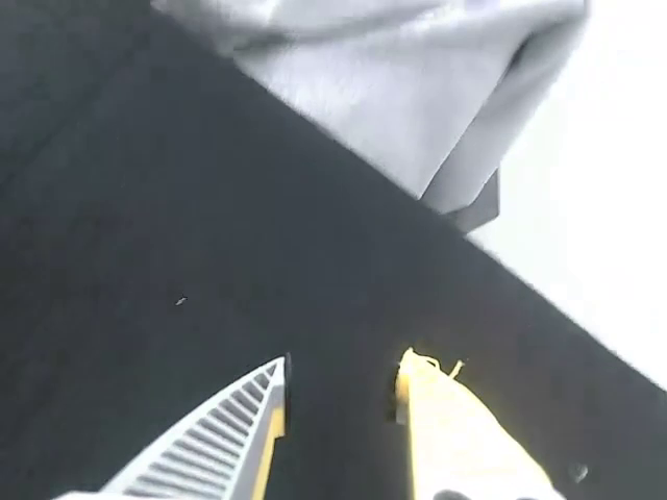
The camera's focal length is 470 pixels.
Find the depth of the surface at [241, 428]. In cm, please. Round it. 9
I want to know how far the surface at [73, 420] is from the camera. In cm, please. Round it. 23
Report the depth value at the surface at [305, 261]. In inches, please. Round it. 13
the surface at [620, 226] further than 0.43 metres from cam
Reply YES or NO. YES
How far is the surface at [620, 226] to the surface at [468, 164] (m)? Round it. 0.40
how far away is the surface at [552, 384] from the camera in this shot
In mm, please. 453
